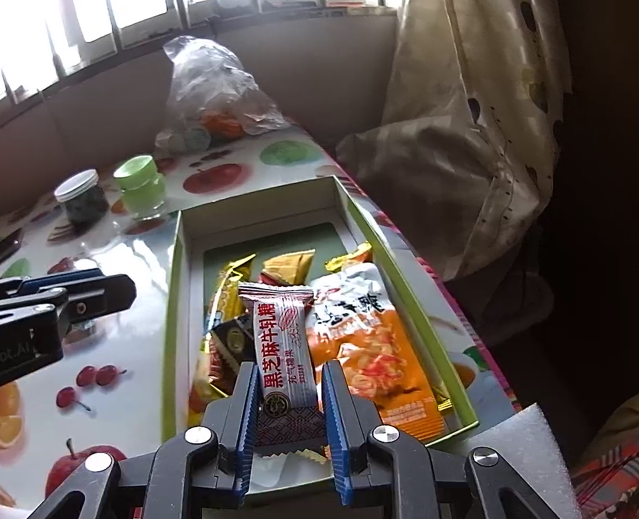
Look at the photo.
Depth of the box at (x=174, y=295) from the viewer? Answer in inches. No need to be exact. Approximately 8 in
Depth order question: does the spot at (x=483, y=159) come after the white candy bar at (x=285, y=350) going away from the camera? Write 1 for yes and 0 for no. 1
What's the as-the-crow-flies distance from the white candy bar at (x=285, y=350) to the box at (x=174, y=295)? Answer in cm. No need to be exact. Approximately 13 cm
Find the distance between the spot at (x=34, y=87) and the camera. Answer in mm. Approximately 432 mm
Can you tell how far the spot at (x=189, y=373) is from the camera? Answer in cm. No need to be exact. Approximately 19 cm
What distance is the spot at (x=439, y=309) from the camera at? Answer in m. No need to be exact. Approximately 0.22 m
